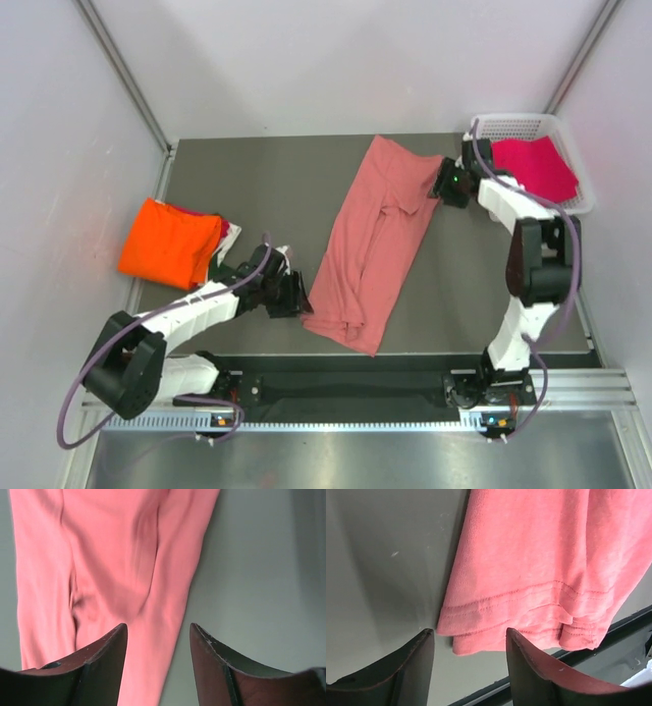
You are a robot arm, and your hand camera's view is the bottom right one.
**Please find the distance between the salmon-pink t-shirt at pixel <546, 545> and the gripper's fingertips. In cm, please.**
7.9 cm.

